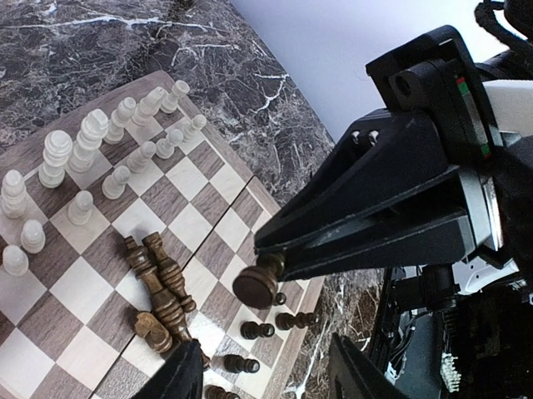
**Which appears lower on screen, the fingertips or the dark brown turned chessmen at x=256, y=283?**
The fingertips

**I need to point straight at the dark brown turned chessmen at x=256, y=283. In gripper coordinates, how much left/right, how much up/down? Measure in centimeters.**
Left 0.4 cm, up 2.3 cm

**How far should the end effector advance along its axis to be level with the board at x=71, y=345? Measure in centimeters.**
1.7 cm

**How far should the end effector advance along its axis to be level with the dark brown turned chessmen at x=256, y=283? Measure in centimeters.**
1.2 cm

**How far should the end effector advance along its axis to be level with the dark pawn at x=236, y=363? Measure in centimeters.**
6.0 cm

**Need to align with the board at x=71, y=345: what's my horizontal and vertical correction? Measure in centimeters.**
Left 11.1 cm, down 4.0 cm

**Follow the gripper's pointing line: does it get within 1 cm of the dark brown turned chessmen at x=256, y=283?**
No

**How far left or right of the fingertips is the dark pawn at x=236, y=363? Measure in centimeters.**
Left 2.0 cm

